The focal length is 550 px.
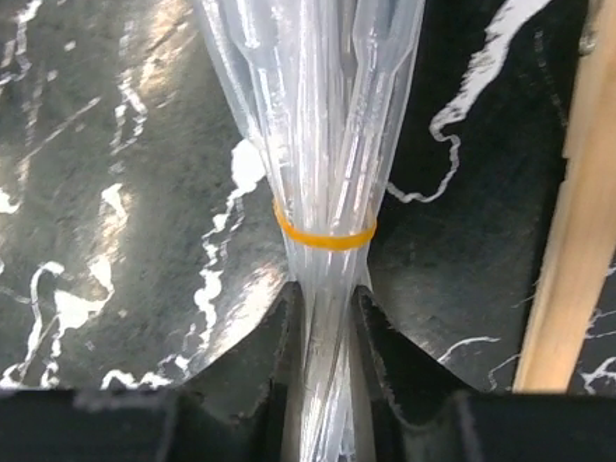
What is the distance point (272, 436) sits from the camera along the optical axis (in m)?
0.064

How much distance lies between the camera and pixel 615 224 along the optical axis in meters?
0.113

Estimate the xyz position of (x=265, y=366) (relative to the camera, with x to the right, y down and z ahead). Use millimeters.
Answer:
(-7, 22, 89)

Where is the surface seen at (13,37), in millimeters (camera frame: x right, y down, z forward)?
(-78, -51, 147)

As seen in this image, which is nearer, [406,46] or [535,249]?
[406,46]

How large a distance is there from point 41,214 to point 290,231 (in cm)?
9.7

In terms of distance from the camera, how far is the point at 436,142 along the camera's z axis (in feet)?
0.428

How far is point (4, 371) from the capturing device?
24.7 centimetres

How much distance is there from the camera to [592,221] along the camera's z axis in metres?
0.114

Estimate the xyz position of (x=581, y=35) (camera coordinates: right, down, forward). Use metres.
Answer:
(0.056, -0.040, 0.108)

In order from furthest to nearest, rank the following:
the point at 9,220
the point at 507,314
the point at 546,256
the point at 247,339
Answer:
the point at 9,220 → the point at 507,314 → the point at 546,256 → the point at 247,339

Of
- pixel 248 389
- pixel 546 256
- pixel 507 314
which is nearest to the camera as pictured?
pixel 248 389

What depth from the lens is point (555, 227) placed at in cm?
12.4

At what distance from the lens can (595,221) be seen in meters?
0.114

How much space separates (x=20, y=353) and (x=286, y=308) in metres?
0.167

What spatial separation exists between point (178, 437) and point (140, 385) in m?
0.200

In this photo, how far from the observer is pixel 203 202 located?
0.161 m

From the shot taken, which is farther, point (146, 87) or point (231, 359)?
point (146, 87)

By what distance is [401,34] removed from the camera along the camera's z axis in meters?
0.114

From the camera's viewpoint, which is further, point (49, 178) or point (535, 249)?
point (49, 178)

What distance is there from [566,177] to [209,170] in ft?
0.303

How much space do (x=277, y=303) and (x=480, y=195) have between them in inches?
2.23
